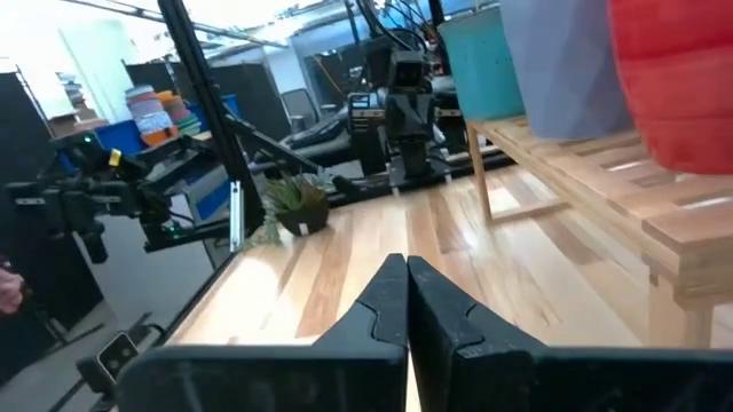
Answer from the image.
Q: camera to the spot at (407, 90) distance pls
Reply in plain English.
A: Roughly 57.1 centimeters.
Q: What distance separates the spot at (210, 26) from the spot at (407, 90)? Reply in plain English.
A: Roughly 514.2 centimeters in a straight line.
Q: How far is the spot at (221, 381) from the spot at (538, 279)? Reply in plain English.
A: They're about 41.2 centimeters apart.
Q: Depth comparison between the spot at (466, 291) and the spot at (491, 242): which is farther? Reply in plain English.
A: The spot at (491, 242) is further away.
Q: How far away from the viewer does the spot at (210, 26) sit? Reply in plain English.
A: Its depth is about 472.7 centimeters.
Q: Farther one, the spot at (451, 275) or the spot at (221, 381)? Reply in plain English.
A: The spot at (451, 275) lies farther out.
Q: Looking at this photo, what's the depth of the spot at (538, 279)? Reply in plain English.
A: Looks like 39.3 centimeters.
